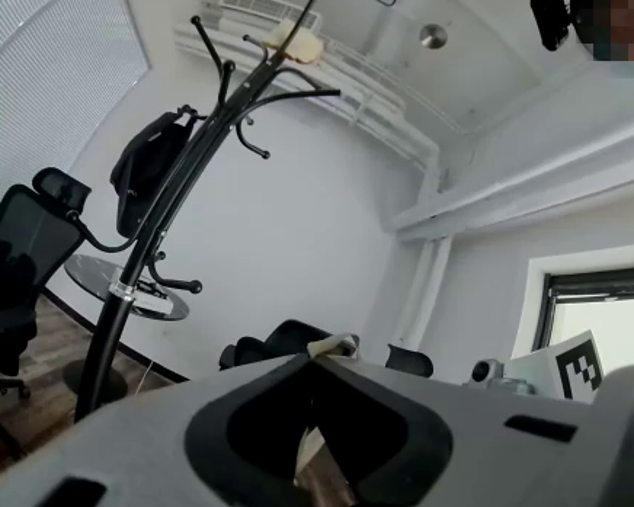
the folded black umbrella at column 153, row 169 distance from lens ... 0.398 meters
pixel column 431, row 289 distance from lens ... 1.559 meters
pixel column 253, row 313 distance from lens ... 1.687 meters
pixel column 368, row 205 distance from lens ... 2.037 meters
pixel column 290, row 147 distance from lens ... 1.927 meters
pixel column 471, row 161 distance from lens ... 1.683 meters
